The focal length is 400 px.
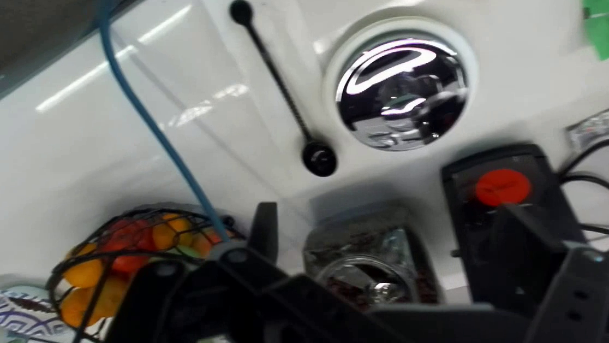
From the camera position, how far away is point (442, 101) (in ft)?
1.257

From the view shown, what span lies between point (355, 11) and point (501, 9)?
12.8cm

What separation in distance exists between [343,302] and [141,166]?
476 mm

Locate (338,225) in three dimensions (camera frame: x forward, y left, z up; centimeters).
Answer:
(49.8, -4.3, -6.7)

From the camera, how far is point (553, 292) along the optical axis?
9.1 cm

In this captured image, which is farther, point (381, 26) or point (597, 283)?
point (381, 26)

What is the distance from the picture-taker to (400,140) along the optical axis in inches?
16.28

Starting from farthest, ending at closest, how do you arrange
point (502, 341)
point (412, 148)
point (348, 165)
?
point (348, 165) > point (412, 148) > point (502, 341)

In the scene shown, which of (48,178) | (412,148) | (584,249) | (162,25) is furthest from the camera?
(48,178)

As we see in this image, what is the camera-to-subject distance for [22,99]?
1.482 ft

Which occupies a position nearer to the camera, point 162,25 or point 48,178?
point 162,25

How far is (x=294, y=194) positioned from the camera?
0.524 meters

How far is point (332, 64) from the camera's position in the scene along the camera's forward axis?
0.383m

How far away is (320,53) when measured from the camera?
0.386 metres

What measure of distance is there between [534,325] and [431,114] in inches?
13.24

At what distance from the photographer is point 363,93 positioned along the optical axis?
1.257ft

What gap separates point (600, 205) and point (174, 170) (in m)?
0.545

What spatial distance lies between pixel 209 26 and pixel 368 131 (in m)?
0.184

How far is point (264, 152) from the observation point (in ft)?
1.569

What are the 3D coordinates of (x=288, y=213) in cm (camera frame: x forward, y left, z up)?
(55.1, 2.1, -5.8)

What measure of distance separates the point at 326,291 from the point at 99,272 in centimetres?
49.2

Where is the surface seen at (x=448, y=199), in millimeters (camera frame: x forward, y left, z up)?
(438, -159, -31)

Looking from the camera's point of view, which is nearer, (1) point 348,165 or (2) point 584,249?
(2) point 584,249
